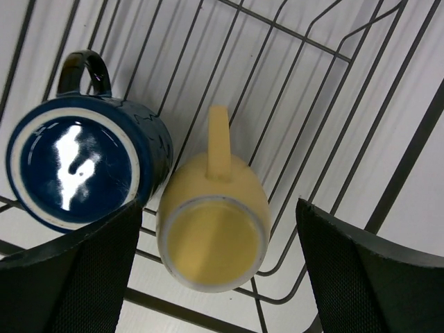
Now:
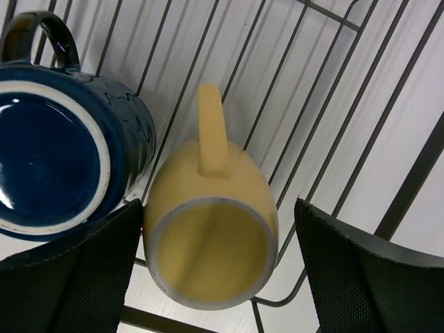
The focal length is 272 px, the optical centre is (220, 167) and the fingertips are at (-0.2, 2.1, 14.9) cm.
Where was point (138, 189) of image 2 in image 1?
[156, 198]
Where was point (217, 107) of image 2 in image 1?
[224, 125]
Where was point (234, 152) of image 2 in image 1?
[239, 165]
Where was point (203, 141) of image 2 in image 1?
[211, 152]
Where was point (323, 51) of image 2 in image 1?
[319, 79]
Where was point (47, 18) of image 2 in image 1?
[90, 56]
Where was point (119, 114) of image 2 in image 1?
[146, 132]
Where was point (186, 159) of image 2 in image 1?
[196, 167]
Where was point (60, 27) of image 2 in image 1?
[98, 62]
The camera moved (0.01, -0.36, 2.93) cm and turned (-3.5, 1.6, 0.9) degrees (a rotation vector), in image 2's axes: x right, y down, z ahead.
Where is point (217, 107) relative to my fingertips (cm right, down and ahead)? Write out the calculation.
In image 1: (224, 125)
Lens distortion: small
Corrected for the turn = (224, 125) rotated by (3.5, -1.6, -0.9) degrees = (216, 108)
Disparity in x = 216 - 217 = -1 px, too small to triangulate
Estimated depth: about 14.7 cm
Right of the camera = (x - centre x) * depth / focal length = (217 - 220) * 14.7 / 272 = -0.2 cm
Down from the camera = (y - centre y) * depth / focal length = (107 - 167) * 14.7 / 272 = -3.2 cm
From the fingertips = (right, down, depth) - fingertips = (-0.2, -3.2, 14.7) - (-0.2, 2.1, 14.9) = (0.0, -5.3, -0.2) cm
Would closing now pinch that exact spot? no
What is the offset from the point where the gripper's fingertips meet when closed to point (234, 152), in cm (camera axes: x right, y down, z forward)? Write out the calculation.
In image 1: (239, 165)
Lens distortion: small
Corrected for the turn = (239, 165) rotated by (3.5, -1.6, -0.9) degrees = (231, 148)
Disparity in y = 148 - 152 = -4 px, too small to triangulate
Estimated depth: about 15.2 cm
Right of the camera = (x - centre x) * depth / focal length = (234 - 220) * 15.2 / 272 = 0.8 cm
Down from the camera = (y - centre y) * depth / focal length = (152 - 167) * 15.2 / 272 = -0.8 cm
From the fingertips = (right, down, depth) - fingertips = (0.8, -0.8, 15.2) - (-0.2, 2.1, 14.9) = (1.0, -2.9, 0.3) cm
Would closing now pinch that exact spot? no
